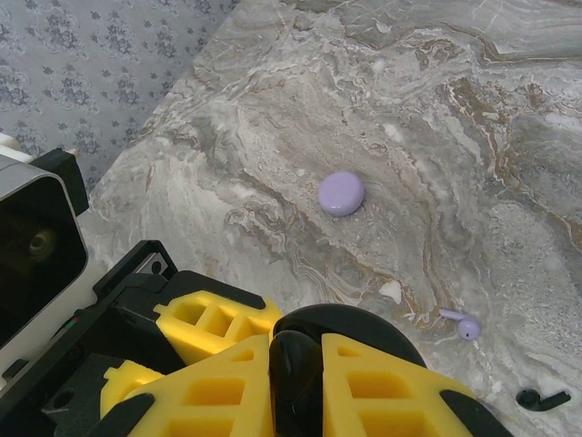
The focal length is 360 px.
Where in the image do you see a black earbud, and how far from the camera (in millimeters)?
(306, 360), 84 millimeters

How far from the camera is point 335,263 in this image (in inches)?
14.10

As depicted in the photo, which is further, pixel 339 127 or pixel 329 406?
pixel 339 127

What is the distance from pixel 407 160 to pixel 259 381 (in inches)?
13.56

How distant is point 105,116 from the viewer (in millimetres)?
633

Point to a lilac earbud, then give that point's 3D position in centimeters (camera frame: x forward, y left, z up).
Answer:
[464,325], at (27.7, -13.5, -8.4)

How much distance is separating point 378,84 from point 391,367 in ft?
1.39

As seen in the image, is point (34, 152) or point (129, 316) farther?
point (34, 152)

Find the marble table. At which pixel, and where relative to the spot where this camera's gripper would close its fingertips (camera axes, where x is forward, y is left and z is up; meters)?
(456, 110), offset (0.281, -0.173, 0.150)

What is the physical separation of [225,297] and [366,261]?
0.23 meters

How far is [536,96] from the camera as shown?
343 millimetres

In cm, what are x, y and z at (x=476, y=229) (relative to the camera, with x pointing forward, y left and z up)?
(31.4, -16.4, -1.0)

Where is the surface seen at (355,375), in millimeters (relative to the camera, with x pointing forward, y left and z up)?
(70, -12, -31)

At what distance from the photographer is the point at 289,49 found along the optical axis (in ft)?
1.78

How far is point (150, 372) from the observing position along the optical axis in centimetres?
10.9

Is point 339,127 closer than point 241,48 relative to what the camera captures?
Yes

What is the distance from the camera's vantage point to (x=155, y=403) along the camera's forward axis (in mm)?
62

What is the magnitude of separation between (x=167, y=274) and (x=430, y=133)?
1.032 feet

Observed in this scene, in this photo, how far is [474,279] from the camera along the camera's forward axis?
29.8 cm

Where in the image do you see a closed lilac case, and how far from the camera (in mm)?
[342,193], 369 mm

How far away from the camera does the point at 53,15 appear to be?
52.5cm
